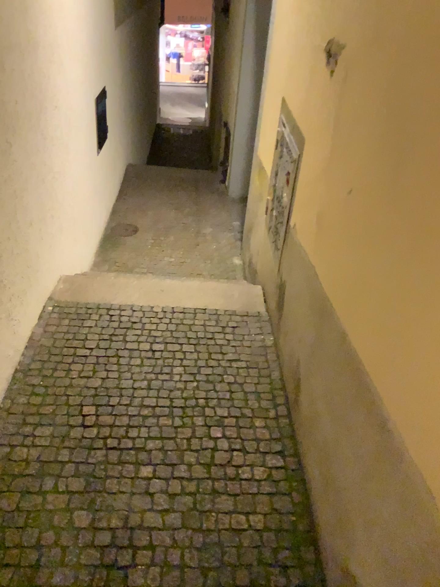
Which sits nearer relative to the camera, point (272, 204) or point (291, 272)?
point (291, 272)

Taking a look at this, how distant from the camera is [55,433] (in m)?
2.12

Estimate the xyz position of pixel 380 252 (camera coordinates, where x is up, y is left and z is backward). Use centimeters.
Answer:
(10, -45, -134)

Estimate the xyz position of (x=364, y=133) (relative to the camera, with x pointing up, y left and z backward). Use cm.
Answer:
(48, -45, -150)

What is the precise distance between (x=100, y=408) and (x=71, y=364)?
1.19 ft

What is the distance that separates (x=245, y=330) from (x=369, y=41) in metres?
1.79

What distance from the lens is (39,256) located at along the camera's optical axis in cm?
270

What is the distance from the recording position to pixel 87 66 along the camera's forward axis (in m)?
3.87

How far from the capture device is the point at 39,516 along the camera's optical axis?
1.79 meters

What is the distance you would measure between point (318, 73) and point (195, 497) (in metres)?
1.84

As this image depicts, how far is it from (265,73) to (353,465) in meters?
3.13

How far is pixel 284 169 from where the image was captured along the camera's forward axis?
9.21ft

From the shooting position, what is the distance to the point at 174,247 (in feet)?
16.1

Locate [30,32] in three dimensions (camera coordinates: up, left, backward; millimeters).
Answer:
(1244, 924, -2359)

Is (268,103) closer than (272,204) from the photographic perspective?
No

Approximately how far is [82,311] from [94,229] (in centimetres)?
185

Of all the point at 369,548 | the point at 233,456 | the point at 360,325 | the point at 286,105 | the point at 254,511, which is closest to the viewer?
the point at 369,548

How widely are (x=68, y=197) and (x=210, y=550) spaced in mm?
2511

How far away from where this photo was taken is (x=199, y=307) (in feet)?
10.2

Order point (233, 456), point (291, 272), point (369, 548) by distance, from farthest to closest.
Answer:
point (291, 272) → point (233, 456) → point (369, 548)

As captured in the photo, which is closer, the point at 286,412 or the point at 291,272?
the point at 286,412

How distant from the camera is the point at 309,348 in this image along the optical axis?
2.04 m

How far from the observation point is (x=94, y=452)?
2057mm
